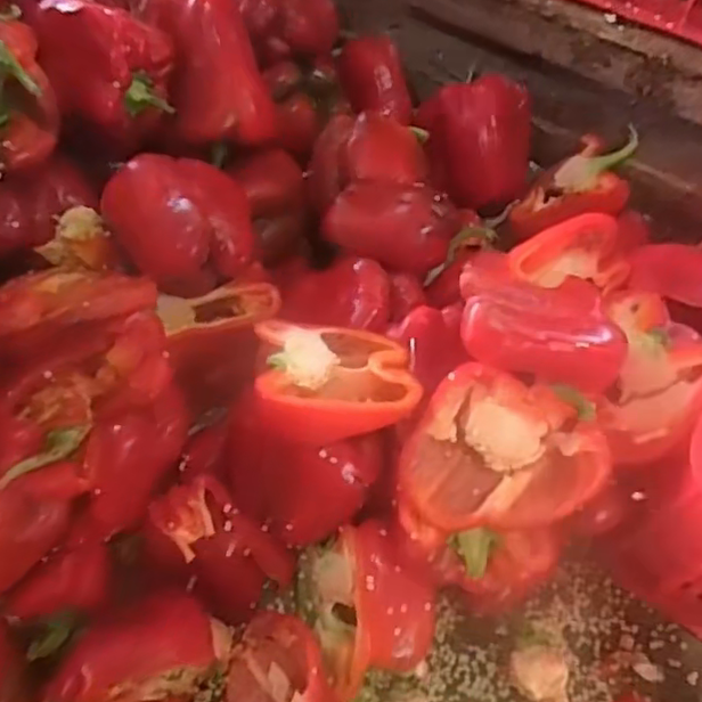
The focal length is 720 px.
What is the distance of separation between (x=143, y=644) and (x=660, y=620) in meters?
0.368

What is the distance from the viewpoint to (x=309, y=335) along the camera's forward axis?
1.518 feet

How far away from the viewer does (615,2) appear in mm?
609

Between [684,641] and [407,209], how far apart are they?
37.7 centimetres

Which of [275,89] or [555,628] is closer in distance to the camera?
[555,628]

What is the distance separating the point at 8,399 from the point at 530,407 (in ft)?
1.040

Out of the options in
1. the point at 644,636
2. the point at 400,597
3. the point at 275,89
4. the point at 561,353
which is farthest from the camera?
the point at 275,89

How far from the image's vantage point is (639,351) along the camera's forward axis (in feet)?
1.525

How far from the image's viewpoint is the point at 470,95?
0.662 meters

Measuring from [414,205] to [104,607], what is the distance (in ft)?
1.204

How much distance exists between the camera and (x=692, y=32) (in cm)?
59.2

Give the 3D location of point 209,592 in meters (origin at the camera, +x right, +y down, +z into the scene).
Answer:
(-0.101, 0.171, 0.516)

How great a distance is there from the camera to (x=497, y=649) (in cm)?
52.6

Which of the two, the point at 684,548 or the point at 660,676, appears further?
the point at 660,676

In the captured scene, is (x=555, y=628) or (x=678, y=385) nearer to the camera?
(x=678, y=385)

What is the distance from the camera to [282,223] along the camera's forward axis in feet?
2.029

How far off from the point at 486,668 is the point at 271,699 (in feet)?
0.504

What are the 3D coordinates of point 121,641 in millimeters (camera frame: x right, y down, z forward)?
(-142, 179, 450)

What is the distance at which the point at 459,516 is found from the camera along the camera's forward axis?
0.445 metres

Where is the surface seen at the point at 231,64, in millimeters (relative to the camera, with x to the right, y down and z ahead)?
(-91, -219, 553)

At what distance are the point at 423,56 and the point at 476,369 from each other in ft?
1.781

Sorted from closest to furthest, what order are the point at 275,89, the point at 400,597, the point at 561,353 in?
1. the point at 561,353
2. the point at 400,597
3. the point at 275,89

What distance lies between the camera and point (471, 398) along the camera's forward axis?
17.29 inches
